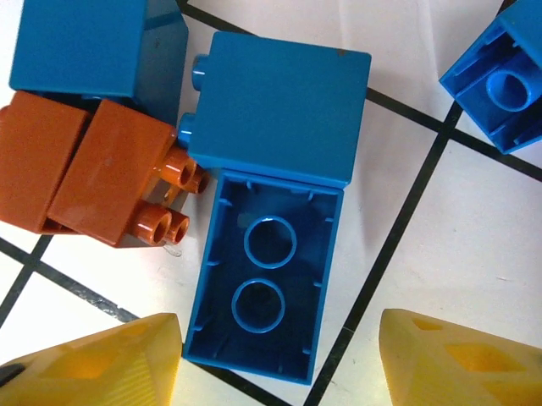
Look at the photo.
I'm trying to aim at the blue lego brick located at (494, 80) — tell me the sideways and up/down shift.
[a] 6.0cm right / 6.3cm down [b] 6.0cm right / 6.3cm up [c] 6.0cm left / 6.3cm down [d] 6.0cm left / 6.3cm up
[b] 6.0cm right / 6.3cm up

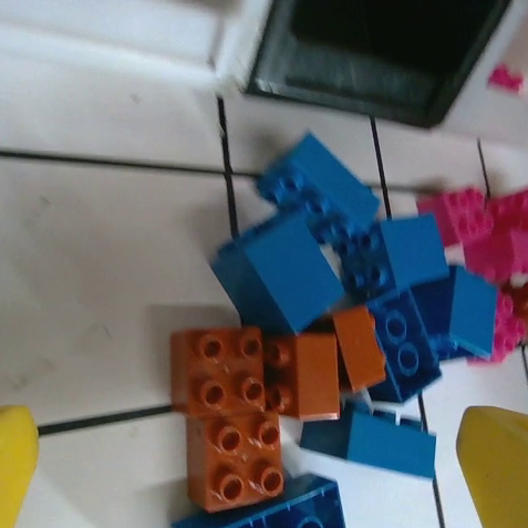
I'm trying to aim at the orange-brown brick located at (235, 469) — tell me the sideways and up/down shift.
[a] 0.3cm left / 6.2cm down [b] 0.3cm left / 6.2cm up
[a] 0.3cm left / 6.2cm down

